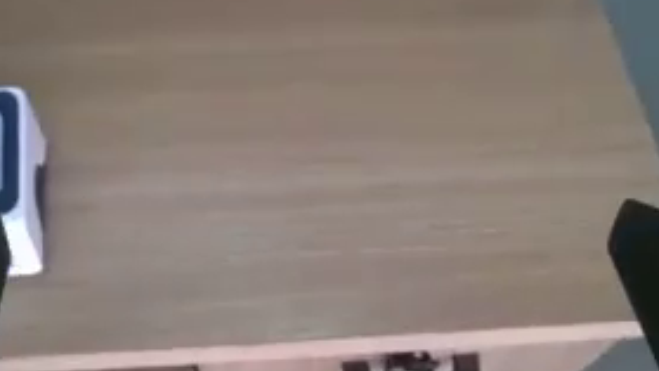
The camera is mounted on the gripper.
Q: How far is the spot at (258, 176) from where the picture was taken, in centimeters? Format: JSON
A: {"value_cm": 57.0}
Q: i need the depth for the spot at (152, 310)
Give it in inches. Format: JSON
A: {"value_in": 19.7}
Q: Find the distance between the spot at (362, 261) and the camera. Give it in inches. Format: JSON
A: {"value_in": 21.4}
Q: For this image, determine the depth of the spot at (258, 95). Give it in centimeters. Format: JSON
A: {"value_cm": 61.0}
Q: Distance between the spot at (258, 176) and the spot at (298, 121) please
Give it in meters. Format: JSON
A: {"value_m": 0.059}
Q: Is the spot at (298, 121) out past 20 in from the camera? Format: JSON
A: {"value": true}
